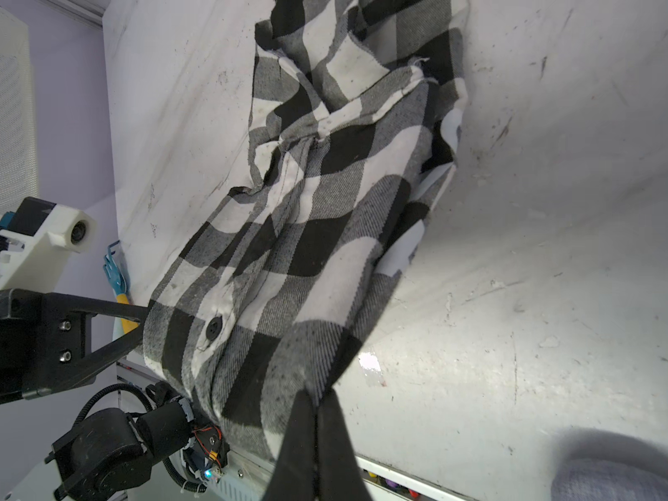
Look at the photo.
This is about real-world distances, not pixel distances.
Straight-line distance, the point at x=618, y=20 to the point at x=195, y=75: 43.0 centimetres.
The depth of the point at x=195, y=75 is 38.1 centimetres.
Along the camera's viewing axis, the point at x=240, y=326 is 15.5 centimetres out.
